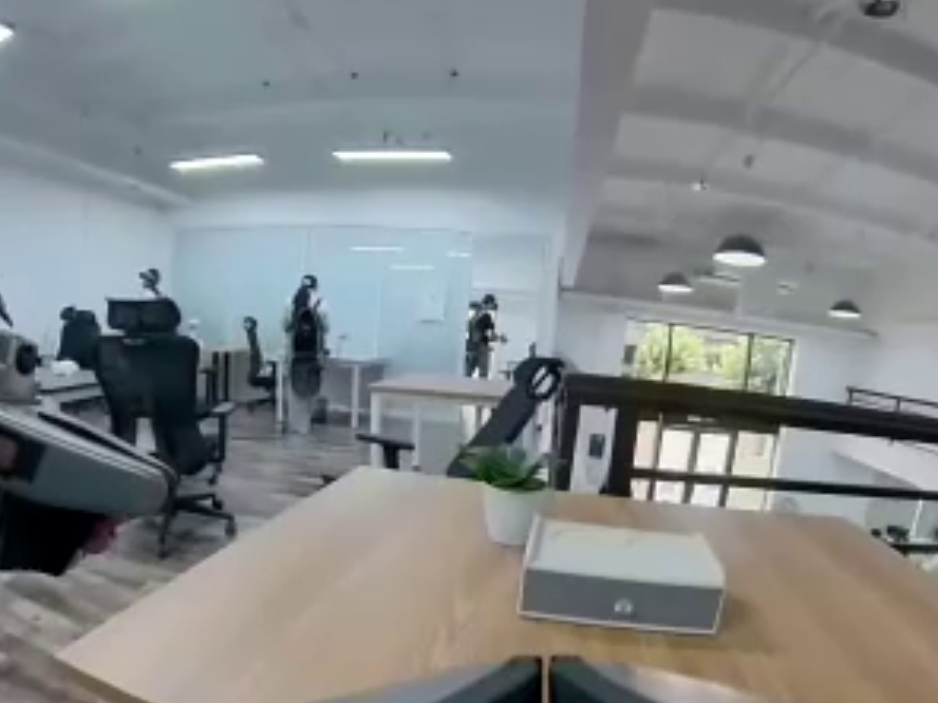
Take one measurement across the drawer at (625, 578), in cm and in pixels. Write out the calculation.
Real size ≈ 24.2 cm
Endpoints: (525, 566), (723, 590)
Apparent size = √((723 − 525)² + (590 − 566)²) = 199 px
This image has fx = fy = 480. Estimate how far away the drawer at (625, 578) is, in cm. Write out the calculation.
Distance = focal length × real size ÷ apparent size = 480 × 24.2 ÷ 199 = 58.4 cm
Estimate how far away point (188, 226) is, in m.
4.948
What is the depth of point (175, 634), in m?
0.416
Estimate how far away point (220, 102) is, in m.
4.015
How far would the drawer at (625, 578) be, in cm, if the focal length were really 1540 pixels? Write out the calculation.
Distance = focal length × real size ÷ apparent size = 1540 × 24.2 ÷ 199 = 187.3 cm
